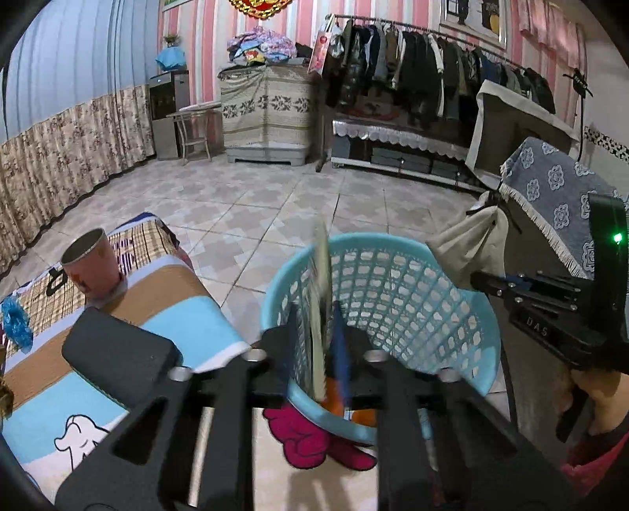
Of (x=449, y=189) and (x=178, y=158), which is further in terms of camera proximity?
(x=178, y=158)

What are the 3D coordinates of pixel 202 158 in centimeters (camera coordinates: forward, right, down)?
(219.4, -115.3, -93.6)

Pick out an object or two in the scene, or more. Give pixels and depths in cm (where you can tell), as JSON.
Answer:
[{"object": "blue flowered cloth", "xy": [550, 188]}, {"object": "cartoon-patterned blanket", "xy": [165, 310], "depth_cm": 22.2}, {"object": "pink cup", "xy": [92, 263]}, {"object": "blue scrap", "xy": [16, 322]}, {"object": "beige cloth", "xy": [468, 246], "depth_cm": 18.5}, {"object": "light blue lattice basket", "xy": [393, 239], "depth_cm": 30.7}]

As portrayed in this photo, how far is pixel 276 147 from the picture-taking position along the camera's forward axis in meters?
1.882

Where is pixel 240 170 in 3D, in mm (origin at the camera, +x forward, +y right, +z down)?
(1886, -618, -662)

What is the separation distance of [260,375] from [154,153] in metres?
3.176

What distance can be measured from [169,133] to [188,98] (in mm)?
456

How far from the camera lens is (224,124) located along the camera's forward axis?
1840 millimetres

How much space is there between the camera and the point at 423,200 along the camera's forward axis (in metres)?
1.601

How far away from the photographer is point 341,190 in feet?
5.298

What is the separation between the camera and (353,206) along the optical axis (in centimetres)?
144.1

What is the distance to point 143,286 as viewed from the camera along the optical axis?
0.244m

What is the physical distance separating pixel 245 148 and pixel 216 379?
2164mm

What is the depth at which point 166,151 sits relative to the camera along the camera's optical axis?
2.230 meters

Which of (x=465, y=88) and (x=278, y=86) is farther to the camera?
(x=278, y=86)

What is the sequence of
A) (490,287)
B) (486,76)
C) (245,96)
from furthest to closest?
(245,96) > (486,76) > (490,287)

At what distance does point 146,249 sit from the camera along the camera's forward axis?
0.299 metres

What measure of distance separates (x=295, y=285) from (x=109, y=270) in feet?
0.778
